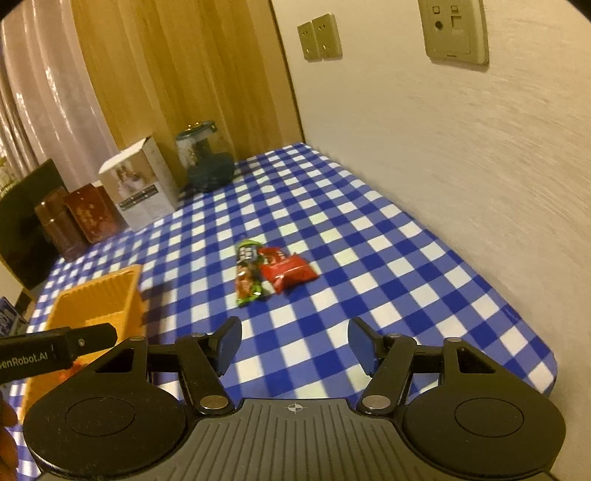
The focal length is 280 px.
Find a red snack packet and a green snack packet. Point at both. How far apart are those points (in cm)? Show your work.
Red snack packet: at (284, 271), depth ≈ 34.8 cm
Green snack packet: at (249, 288), depth ≈ 35.5 cm
Offset in the image plane ≈ 5.1 cm
Depth offset = 35.5 - 34.8 = 0.7 cm
Straight-line distance = sqrt(offset in the image plane^2 + depth offset^2) = sqrt(5.1^2 + 0.7^2) = 5.1 cm
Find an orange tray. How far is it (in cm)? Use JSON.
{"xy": [111, 298], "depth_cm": 39.2}
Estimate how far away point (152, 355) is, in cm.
7.9
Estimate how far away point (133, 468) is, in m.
0.032
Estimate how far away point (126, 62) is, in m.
0.465
